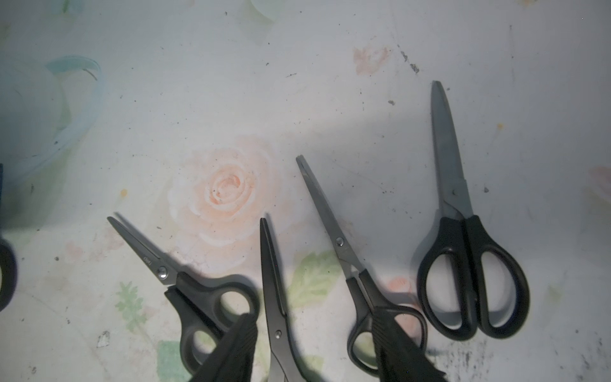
In the direction the gripper is pointing, how far off is the scissors near column 463, row 240 (centimeters)?
=> around 5.7 cm
The gripper must shift which way to line up with the scissors near column 463, row 240, left or right?
=> right
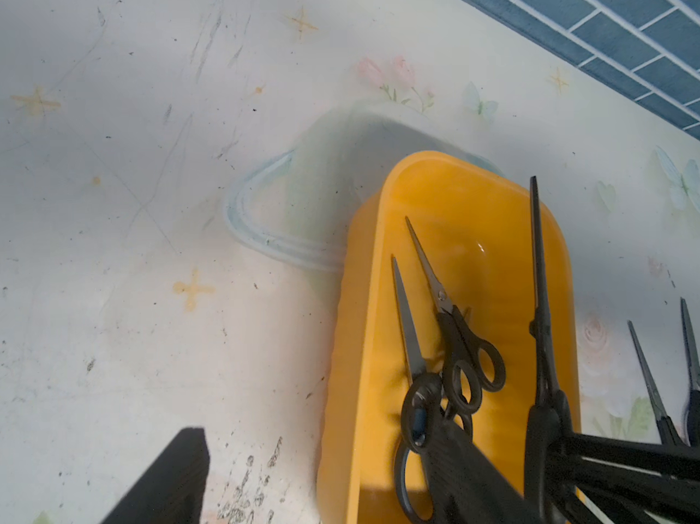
In the direction the gripper is pointing, how far off is the scissors near column 462, row 361 (centimeters)?
=> around 13.1 cm
The gripper must shift which way to line up with the scissors near column 462, row 361, left or right?
=> right
